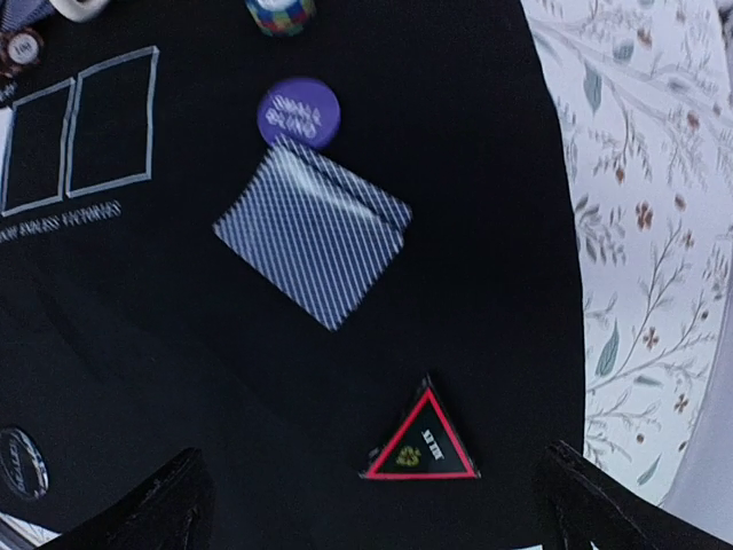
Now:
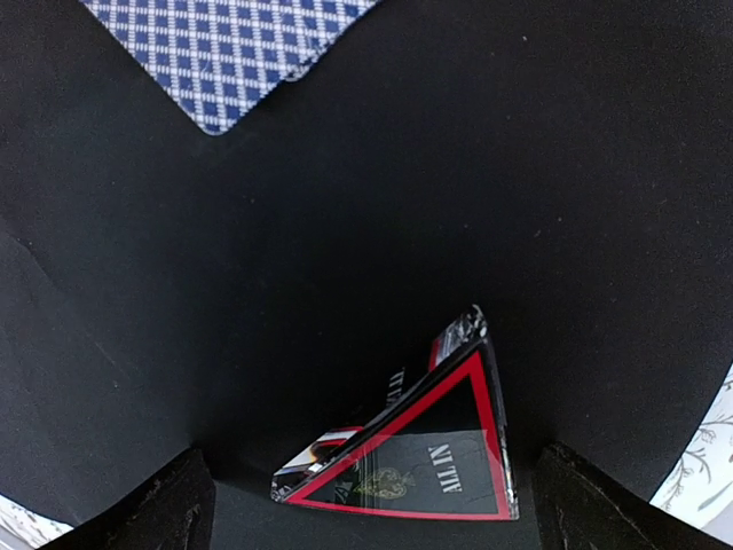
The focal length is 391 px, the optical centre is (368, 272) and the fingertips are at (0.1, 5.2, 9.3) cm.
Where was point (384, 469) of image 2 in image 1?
[406, 447]
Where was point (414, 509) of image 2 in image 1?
[424, 470]
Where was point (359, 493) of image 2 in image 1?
[396, 463]
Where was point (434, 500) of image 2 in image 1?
[433, 464]
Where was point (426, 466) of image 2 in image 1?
[422, 443]
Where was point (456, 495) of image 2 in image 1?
[442, 461]
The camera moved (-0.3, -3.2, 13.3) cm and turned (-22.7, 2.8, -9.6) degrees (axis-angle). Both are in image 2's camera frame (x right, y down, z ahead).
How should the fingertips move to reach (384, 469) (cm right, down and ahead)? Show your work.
Same point in image 1: (406, 447)
Lens distortion: significant, but it mostly cancels in the depth
Without the rotation = (406, 447) rotated by (22.7, -2.8, 9.6) degrees = (369, 284)
Parallax in y = 284 - 469 = -185 px
Pixels from centre = 284 - 272 = 12 px
Depth = (focal length · move down - pixels from centre · move ahead) / parallax = (391 · (-3.2) - 12 · 13.3) / (-185) = (-1251.2 - 159.6) / (-185) = -1410.8 / (-185) = 7.6 cm
Right of the camera ≈ 0.3 cm
Down from the camera ≈ 4.2 cm
Offset = (right, down, depth) - fingertips = (0.3, 4.2, 7.6) - (0.1, 5.2, 9.3) = (0.2, -1.0, -1.7) cm
Is that point where the fingertips would close? maybe
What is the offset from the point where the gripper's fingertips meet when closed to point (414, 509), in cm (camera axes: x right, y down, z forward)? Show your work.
Same point in image 1: (424, 470)
Lens distortion: significant, but it mostly cancels in the depth
Without the rotation = (424, 470) rotated by (22.7, -2.8, 9.6) degrees = (382, 305)
Parallax in y = 305 - 509 = -204 px
Pixels from centre = 305 - 272 = 33 px
Depth = (focal length · move down - pixels from centre · move ahead) / parallax = (391 · (-3.2) - 33 · 13.3) / (-204) = (-1251.2 - 438.9) / (-204) = -1690.1 / (-204) = 8.3 cm
Right of the camera ≈ 1.1 cm
Down from the camera ≈ 5.8 cm
Offset = (right, down, depth) - fingertips = (1.1, 5.8, 8.3) - (0.1, 5.2, 9.3) = (1.0, 0.6, -1.0) cm
Is that point where the fingertips would close? yes
